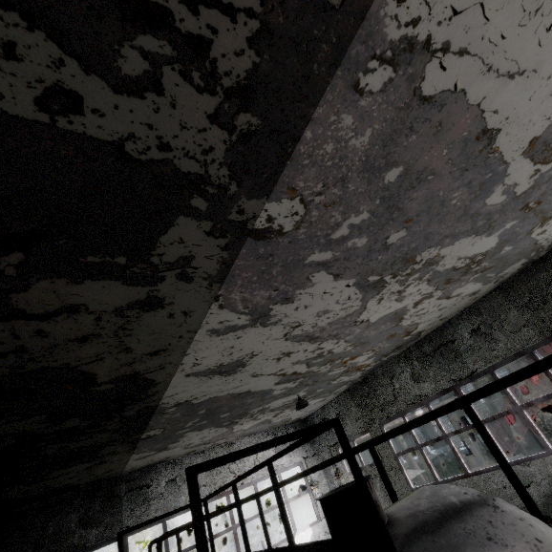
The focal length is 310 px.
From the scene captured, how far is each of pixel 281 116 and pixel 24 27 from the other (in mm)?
1693

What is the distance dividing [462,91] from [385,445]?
13.3 metres

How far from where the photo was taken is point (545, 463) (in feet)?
27.0

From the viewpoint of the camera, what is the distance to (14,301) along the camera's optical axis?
3.32m

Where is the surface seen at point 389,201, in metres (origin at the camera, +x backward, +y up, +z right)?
(-4.03, 1.01, 1.53)

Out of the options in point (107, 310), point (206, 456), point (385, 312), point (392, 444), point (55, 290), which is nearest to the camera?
point (55, 290)

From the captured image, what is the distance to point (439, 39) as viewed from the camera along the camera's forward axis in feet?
8.14

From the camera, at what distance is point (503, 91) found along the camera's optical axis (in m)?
3.15

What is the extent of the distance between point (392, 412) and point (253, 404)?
19.3ft

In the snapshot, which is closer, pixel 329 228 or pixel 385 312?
pixel 329 228

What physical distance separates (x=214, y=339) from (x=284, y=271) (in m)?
2.01

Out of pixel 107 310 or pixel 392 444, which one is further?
pixel 392 444

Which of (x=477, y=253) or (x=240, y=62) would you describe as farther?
(x=477, y=253)

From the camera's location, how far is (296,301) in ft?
18.0

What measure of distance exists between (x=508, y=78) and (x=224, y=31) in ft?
9.78

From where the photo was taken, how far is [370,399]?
13317 millimetres

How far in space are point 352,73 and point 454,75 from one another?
1129mm

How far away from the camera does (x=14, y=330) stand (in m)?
3.69

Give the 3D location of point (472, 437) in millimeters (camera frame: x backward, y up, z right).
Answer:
(-24818, -13212, 16066)

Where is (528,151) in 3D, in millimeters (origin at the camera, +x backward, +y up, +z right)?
(-4159, 1768, 3591)

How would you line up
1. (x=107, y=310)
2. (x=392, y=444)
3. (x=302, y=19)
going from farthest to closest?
(x=392, y=444) → (x=107, y=310) → (x=302, y=19)

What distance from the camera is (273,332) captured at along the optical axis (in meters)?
6.26

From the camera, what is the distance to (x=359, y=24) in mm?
2202
